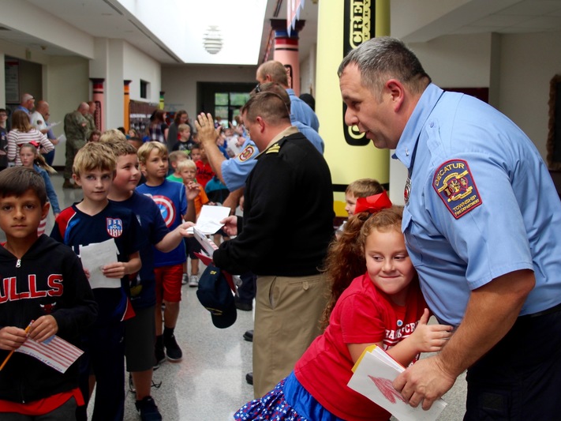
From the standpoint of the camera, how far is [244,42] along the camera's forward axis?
2987 cm

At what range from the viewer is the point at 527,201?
1.60 m

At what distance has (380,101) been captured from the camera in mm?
1782

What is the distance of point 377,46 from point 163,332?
3342mm

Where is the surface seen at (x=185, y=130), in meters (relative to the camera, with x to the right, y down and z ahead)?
(-1.43, -1.20, 9.69)

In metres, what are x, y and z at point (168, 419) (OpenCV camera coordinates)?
(-0.63, 1.17, 3.62)

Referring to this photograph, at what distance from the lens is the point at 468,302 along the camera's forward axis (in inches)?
61.6

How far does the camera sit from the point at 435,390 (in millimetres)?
1583

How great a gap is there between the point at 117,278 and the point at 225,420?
1153mm

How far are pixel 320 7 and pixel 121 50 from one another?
16.3 m

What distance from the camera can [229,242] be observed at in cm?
290

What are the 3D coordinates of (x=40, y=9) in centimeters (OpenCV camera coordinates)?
(-533, -446, 1440)

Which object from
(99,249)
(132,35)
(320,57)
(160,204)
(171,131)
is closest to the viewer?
(99,249)

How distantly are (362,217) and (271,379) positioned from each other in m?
1.15

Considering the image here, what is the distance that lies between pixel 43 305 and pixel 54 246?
9.2 inches

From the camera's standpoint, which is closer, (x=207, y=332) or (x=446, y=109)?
(x=446, y=109)

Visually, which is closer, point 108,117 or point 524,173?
point 524,173

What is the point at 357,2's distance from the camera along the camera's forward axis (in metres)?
4.85

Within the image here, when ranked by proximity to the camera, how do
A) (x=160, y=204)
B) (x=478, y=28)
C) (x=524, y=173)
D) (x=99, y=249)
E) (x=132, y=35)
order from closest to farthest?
1. (x=524, y=173)
2. (x=99, y=249)
3. (x=160, y=204)
4. (x=478, y=28)
5. (x=132, y=35)

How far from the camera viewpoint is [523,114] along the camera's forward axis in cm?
972

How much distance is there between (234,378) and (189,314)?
1.54m

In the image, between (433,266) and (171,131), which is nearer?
(433,266)

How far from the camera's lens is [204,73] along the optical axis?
34.2 m
